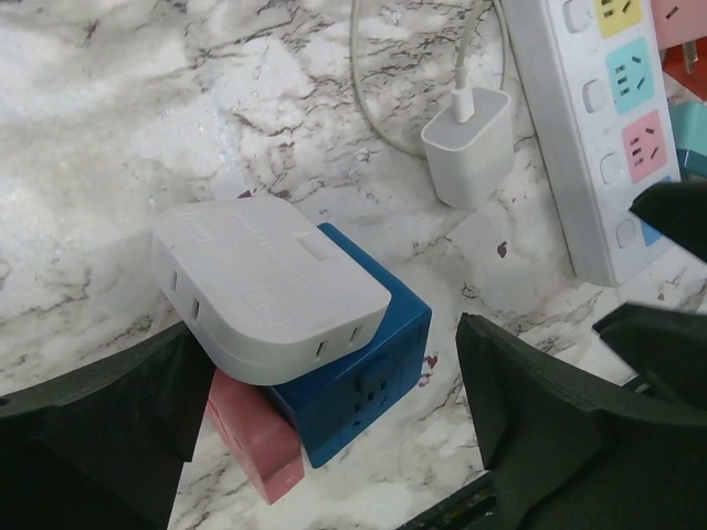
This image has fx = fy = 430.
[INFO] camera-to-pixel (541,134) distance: 251 millimetres
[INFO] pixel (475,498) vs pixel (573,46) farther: pixel (475,498)
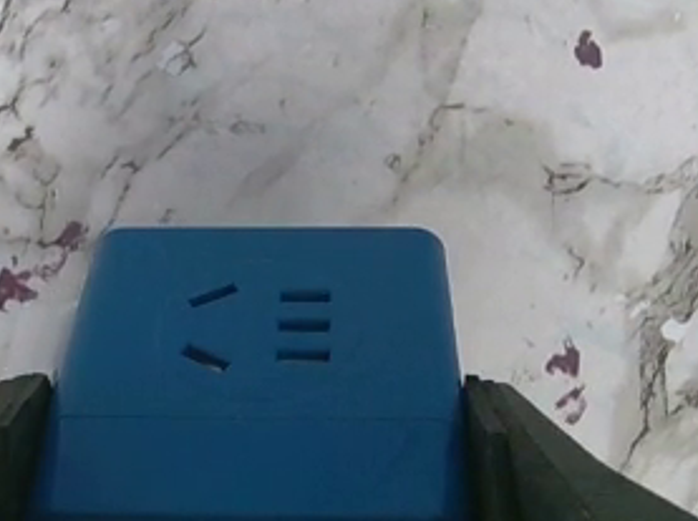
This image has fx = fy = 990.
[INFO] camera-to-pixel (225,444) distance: 127 millimetres
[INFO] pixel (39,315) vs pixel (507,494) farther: pixel (39,315)
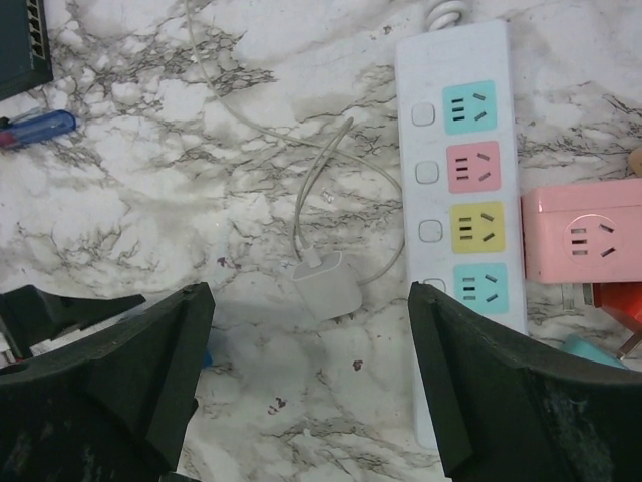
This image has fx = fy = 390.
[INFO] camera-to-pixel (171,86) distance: 383 millimetres
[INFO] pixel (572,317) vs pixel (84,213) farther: pixel (84,213)
